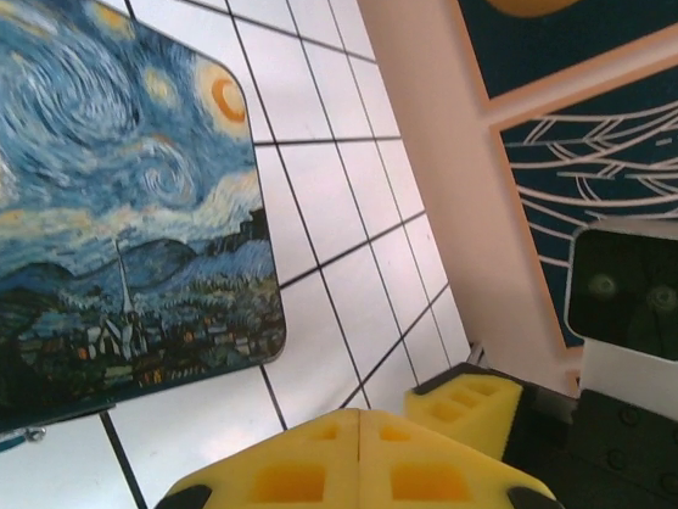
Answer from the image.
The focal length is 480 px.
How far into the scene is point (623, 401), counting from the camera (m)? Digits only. 0.162
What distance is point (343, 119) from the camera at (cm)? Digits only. 48.4
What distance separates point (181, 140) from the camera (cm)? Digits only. 17.7
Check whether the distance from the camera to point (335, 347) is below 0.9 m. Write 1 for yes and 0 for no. 1
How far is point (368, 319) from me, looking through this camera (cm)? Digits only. 42.1
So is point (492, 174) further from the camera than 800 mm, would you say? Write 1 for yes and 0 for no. 0
